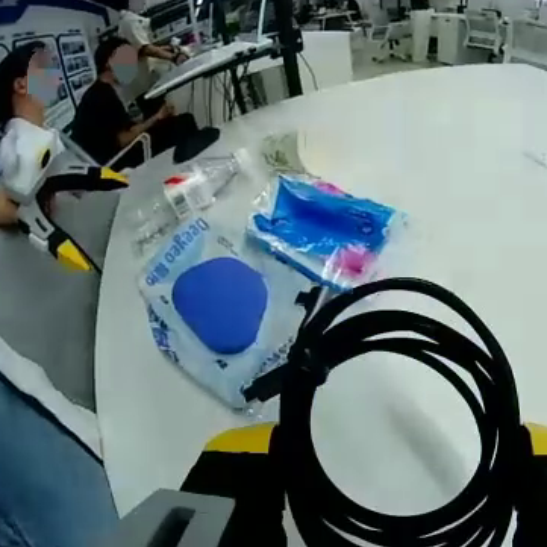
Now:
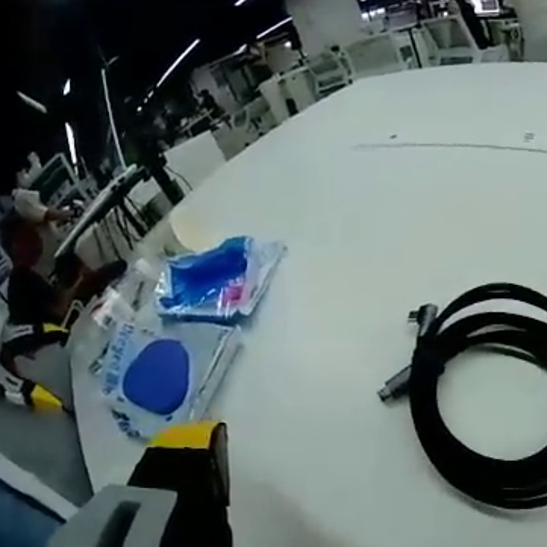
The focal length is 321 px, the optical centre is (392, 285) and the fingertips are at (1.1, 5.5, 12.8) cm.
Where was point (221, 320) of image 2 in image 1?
[326, 284]
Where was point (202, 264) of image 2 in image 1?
[324, 206]
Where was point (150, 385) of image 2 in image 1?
[209, 309]
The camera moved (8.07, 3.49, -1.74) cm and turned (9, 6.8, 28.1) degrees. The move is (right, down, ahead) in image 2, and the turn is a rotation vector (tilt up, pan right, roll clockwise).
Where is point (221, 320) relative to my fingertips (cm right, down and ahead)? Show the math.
In image 1: (326, 284)
Lens distortion: too large to triangulate
Depth by eye ~ 24.2 cm
Right of the camera ~ -14.3 cm
Down from the camera ~ 3.0 cm
From the fingertips = (right, down, depth) - fingertips = (-14.3, 3.0, 24.2) - (1.1, 5.5, 12.8) = (-15.4, -2.5, 11.4) cm
Would the fingertips close on that exact spot? no
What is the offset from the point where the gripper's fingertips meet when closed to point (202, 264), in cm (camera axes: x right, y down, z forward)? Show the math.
In image 1: (324, 206)
Lens distortion: too large to triangulate
Depth by eye ~ 26.8 cm
Right of the camera ~ -18.2 cm
Down from the camera ~ -2.0 cm
From the fingertips = (right, down, depth) - fingertips = (-18.2, -2.0, 26.8) - (1.1, 5.5, 12.8) = (-19.3, -7.5, 14.0) cm
Would the fingertips close on that exact spot? no
